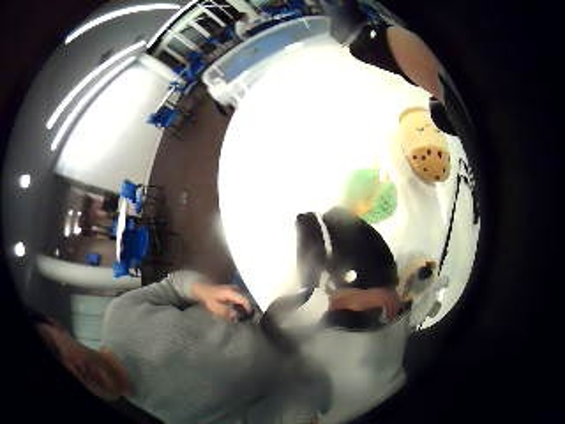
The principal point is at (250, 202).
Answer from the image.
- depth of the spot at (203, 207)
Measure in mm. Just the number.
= 1726
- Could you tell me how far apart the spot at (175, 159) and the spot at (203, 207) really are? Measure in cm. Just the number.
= 156.7
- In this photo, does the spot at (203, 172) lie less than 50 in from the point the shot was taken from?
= no
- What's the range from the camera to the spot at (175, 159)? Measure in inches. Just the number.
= 99.9
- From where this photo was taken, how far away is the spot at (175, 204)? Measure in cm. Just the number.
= 214.8
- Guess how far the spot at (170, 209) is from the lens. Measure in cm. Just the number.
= 222.2
